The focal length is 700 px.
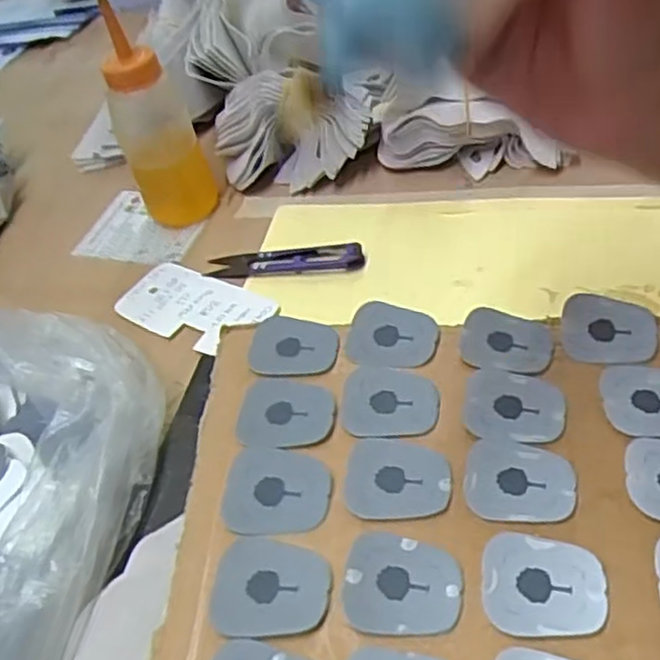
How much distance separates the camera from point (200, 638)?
0.227m

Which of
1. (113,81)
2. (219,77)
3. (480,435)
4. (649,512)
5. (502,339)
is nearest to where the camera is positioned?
(649,512)

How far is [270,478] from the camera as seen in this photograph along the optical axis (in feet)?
0.864

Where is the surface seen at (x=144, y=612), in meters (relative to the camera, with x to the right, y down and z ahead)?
(-0.063, 0.096, 0.240)

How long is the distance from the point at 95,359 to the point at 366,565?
0.174 metres

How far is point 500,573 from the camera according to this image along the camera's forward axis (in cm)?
23.4

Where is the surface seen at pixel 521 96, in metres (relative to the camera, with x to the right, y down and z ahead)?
(0.061, -0.075, 0.225)

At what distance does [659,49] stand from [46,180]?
505mm

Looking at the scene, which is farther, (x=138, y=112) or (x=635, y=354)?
(x=138, y=112)

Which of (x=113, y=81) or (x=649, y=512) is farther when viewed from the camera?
(x=113, y=81)

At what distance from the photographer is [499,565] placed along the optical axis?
23.6cm

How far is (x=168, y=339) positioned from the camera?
16.38 inches

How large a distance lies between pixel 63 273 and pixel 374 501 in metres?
0.320

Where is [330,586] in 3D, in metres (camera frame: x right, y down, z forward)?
(0.000, 0.085, 0.235)

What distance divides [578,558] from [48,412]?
0.792 ft

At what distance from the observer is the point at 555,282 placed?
1.253ft

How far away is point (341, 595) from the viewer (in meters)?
0.232

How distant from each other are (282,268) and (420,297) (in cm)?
8.9

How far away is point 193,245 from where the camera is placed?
47.2 centimetres

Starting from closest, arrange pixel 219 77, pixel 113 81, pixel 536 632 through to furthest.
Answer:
1. pixel 536 632
2. pixel 113 81
3. pixel 219 77

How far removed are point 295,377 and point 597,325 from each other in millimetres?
133

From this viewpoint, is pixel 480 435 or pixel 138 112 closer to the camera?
pixel 480 435

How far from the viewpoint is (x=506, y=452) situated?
0.872ft
